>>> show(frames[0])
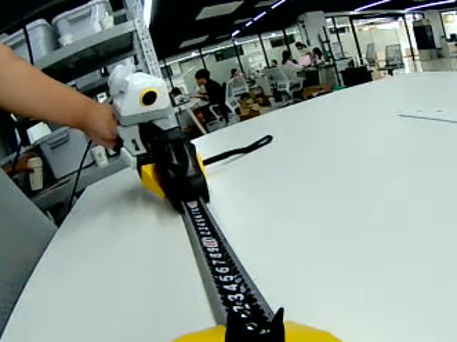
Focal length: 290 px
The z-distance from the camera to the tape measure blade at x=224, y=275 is 165 millimeters.
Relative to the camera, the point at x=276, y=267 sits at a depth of 177 millimeters.
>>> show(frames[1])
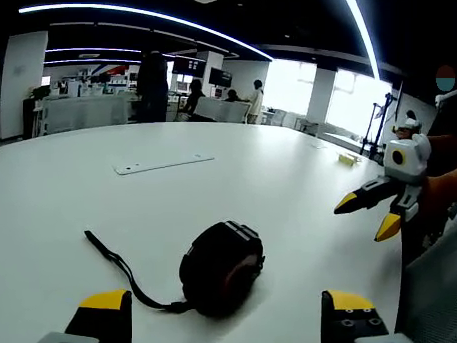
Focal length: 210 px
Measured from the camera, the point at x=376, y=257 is 301 millimeters away.
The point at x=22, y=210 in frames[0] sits 384 millimeters from the camera.
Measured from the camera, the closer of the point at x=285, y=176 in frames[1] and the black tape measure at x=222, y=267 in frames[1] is the black tape measure at x=222, y=267 in frames[1].
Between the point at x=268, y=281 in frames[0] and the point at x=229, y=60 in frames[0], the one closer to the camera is the point at x=268, y=281 in frames[0].
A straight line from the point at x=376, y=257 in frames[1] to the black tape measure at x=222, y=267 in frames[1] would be 324 millimeters long.
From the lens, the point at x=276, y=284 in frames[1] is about 229 millimeters away.
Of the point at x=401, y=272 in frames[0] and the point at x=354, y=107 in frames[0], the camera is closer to the point at x=401, y=272 in frames[0].
